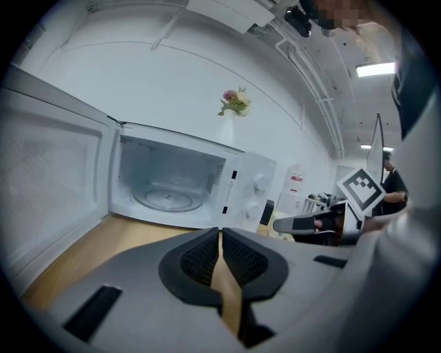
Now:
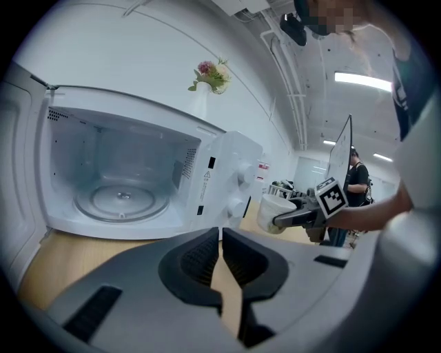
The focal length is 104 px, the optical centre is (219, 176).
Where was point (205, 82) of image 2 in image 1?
[230, 109]
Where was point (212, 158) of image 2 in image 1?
[234, 171]
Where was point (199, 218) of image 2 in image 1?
[224, 216]
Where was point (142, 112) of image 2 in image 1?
[188, 143]
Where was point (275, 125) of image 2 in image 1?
[308, 134]
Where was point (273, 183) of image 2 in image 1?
[310, 197]
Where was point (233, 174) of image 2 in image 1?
[249, 183]
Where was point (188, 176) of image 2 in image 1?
[217, 184]
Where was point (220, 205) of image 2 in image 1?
[239, 207]
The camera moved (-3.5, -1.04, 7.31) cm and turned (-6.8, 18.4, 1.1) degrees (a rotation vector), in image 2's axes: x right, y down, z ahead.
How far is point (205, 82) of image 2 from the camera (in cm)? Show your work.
Match in image 1: (230, 109)
Lens distortion: too large to triangulate
Depth by eye ≈ 29.7 cm
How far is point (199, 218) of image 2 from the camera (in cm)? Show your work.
Match in image 1: (224, 216)
Lens distortion: small
Without the rotation = (224, 216) rotated by (6.8, -18.4, -1.1) degrees = (191, 204)
Shift in y = 204 − 218 = -14 px
Pixels from centre = 204 − 176 = 28 px
Depth = (focal length × move down − pixels from centre × move ahead) ÷ shift = (104 × (-1.04) − 28 × 7.31) ÷ (-14) = (-108.16 − 204.68) ÷ (-14) = -312.84 ÷ (-14) = 22.3 cm
